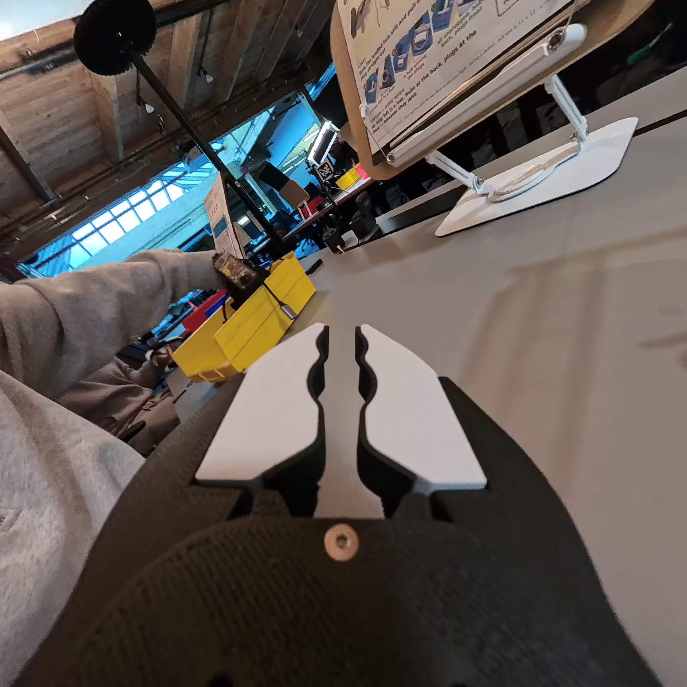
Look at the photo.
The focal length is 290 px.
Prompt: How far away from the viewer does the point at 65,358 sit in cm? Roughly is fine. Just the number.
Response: 39

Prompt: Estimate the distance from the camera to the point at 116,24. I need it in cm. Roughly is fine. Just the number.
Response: 127

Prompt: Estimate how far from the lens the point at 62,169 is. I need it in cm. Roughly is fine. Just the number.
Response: 453

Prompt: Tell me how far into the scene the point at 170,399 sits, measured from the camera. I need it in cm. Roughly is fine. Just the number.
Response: 112

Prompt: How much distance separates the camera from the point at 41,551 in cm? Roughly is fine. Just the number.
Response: 19

